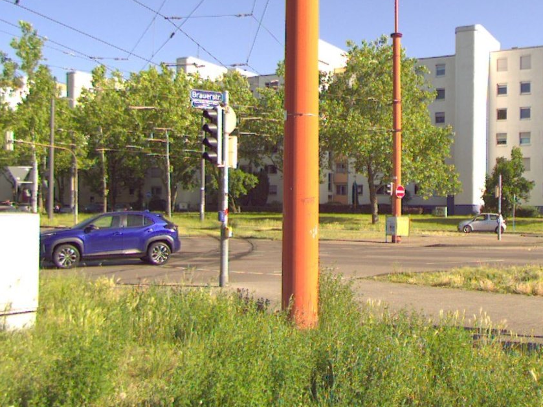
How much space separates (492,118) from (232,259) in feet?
195

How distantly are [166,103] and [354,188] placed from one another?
30.3 meters

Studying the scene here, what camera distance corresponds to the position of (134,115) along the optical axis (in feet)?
201

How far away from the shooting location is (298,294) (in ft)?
24.9

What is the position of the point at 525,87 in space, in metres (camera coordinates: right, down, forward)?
(28.71, -12.64, 69.19)

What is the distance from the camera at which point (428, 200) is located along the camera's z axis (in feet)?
248

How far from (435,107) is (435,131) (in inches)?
862

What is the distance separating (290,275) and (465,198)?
64.9m

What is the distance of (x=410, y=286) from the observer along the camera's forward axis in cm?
1188

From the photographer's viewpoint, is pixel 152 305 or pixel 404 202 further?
pixel 404 202

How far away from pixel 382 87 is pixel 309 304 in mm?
47327

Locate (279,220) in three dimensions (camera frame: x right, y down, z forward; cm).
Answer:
(11, 20, 769)

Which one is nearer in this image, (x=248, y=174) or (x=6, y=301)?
(x=6, y=301)

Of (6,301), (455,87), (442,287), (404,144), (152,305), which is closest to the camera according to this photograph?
(6,301)

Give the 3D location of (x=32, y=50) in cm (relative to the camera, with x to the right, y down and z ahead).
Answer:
(-1678, -1044, 4721)

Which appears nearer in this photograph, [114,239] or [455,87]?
[114,239]

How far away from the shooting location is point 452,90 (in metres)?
69.9

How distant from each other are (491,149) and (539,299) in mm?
65199

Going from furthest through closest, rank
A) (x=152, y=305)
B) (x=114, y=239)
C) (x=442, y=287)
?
(x=114, y=239) → (x=442, y=287) → (x=152, y=305)

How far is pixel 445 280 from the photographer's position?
12664 mm

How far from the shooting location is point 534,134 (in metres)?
68.6

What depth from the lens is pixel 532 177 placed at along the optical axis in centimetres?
6865

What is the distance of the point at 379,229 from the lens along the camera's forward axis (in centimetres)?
3699
